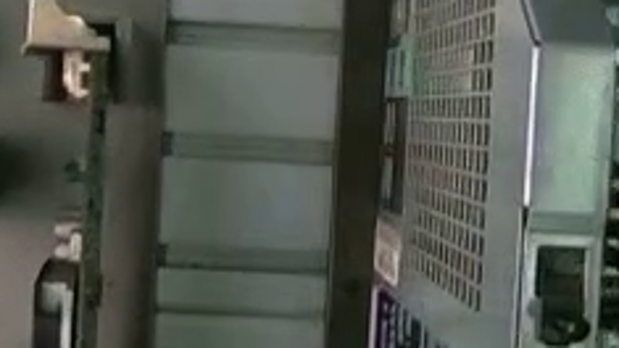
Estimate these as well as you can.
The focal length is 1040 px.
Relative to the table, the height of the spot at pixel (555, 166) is 16.6 centimeters.
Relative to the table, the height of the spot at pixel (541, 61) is 16.6 centimeters.
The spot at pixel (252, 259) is 0.0 centimeters above the table.
